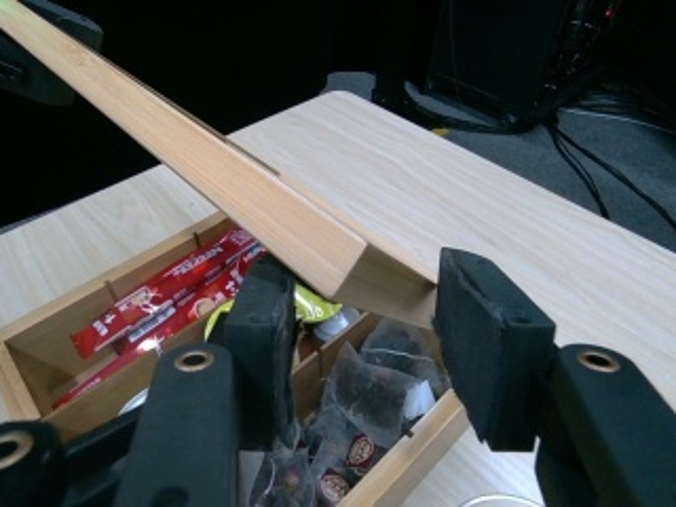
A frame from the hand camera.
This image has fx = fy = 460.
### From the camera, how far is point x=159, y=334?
0.287 m

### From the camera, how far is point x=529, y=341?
0.070 m

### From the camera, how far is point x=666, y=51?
1.628 m

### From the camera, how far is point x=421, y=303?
0.115 m

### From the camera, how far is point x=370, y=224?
0.461 m

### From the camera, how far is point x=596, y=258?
0.432 m

